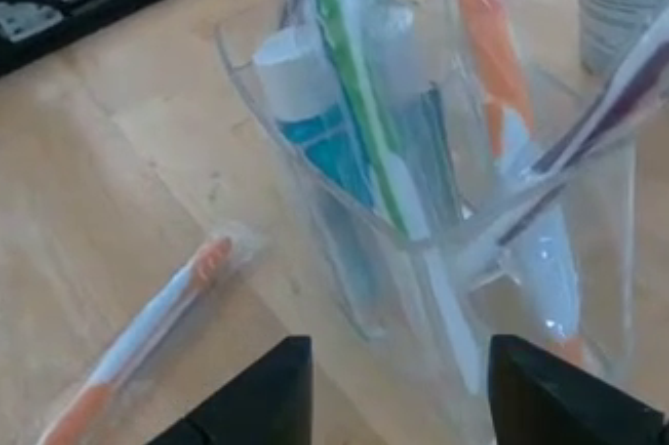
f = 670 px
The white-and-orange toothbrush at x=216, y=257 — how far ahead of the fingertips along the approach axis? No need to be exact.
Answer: Around 0.16m forward.
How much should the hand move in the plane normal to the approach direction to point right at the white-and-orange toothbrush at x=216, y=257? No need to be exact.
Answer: It's 0.06m left and 0.04m down.
